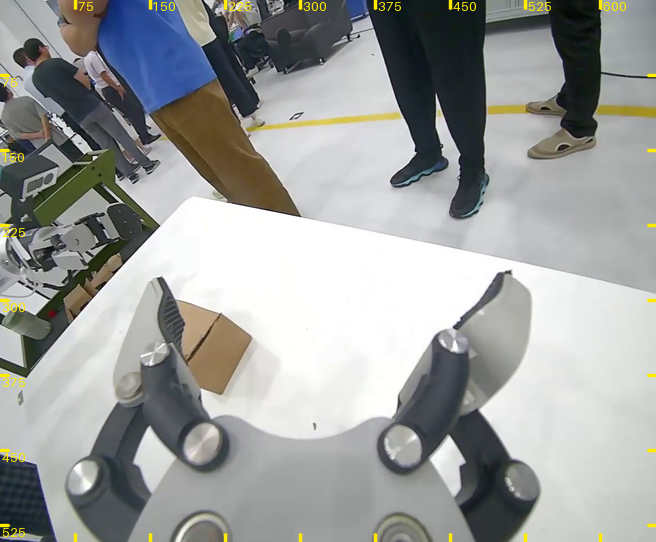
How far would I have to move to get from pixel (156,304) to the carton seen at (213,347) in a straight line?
24.2 centimeters
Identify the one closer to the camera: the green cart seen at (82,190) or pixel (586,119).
the green cart seen at (82,190)
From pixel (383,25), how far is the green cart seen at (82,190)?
109.9 centimeters
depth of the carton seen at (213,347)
31.2 centimeters
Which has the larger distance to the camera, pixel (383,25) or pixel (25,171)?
pixel (383,25)
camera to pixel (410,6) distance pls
72.4 centimeters
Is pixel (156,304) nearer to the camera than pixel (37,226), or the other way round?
pixel (156,304)
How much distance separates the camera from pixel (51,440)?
39.7 centimeters
